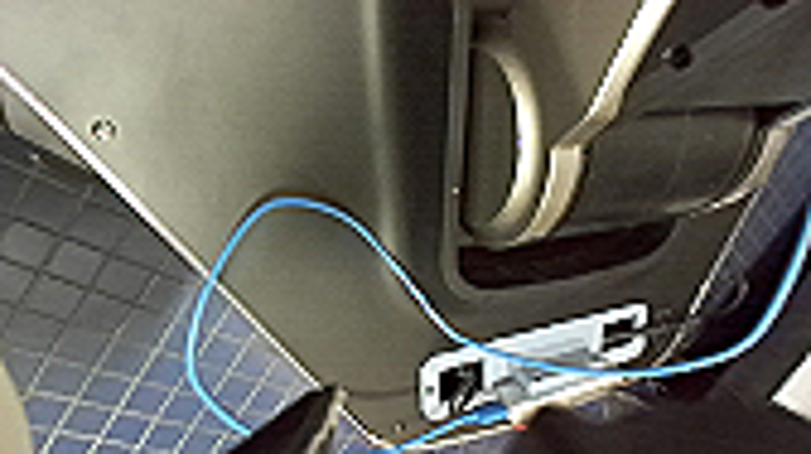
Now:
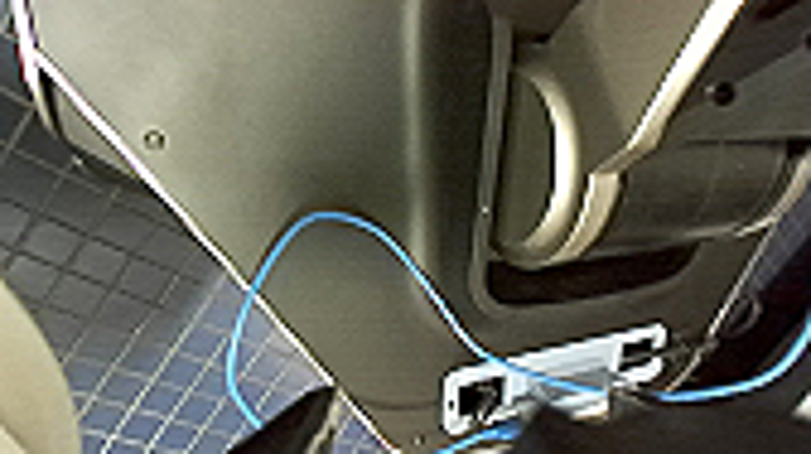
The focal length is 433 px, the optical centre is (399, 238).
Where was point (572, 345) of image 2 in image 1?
[552, 326]
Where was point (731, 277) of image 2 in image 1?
[711, 253]
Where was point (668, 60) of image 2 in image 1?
[625, 23]
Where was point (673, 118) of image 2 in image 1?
[630, 86]
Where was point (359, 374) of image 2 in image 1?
[333, 364]
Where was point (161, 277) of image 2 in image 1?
[141, 277]
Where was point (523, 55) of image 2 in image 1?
[484, 30]
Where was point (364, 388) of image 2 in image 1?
[340, 378]
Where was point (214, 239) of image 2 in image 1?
[175, 229]
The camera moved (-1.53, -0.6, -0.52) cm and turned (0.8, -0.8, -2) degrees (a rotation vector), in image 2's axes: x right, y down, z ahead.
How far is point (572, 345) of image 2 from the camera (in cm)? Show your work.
Same point in image 1: (552, 326)
Lens distortion: small
Without the rotation = (552, 326) rotated by (-0.8, 0.8, 2) degrees = (556, 338)
Parallax in x = 556 - 572 = -16 px
Pixels from centre = 556 - 399 = 157 px
Depth = (focal length × move right - pixels from centre × move ahead) / parallax = (433 × (-1.53) - 157 × (-0.52)) / (-16) = (-662.49 - (-81.64)) / (-16) = -580.85 / (-16) = 36.3 cm
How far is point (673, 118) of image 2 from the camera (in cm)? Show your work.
Same point in image 1: (630, 86)
Lens distortion: small
Without the rotation = (630, 86) rotated by (-0.8, 0.8, 2) degrees = (642, 100)
Parallax in x = 642 - 673 = -31 px
Pixels from centre = 642 - 399 = 243 px
Depth = (focal length × move right - pixels from centre × move ahead) / parallax = (433 × (-1.53) - 243 × (-0.52)) / (-31) = (-662.49 - (-126.36)) / (-31) = -536.13 / (-31) = 17.3 cm
